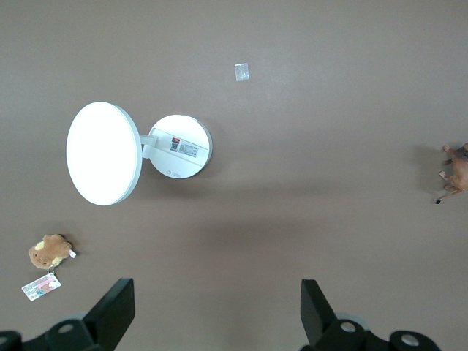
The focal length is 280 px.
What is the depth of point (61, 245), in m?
0.59
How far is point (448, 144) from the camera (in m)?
0.52
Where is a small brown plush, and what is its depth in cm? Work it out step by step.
Pixel: (49, 252)
Edge pixels: (40, 241), (59, 262)
Size in pixels = √((59 − 40)² + (262 − 241)²) = 28 px
True size ≈ 5.8 cm
Distance from the camera = focal length × true size ÷ size in pixels = 280 × 5.8 ÷ 28 = 58.0 cm
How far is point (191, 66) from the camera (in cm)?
52.5
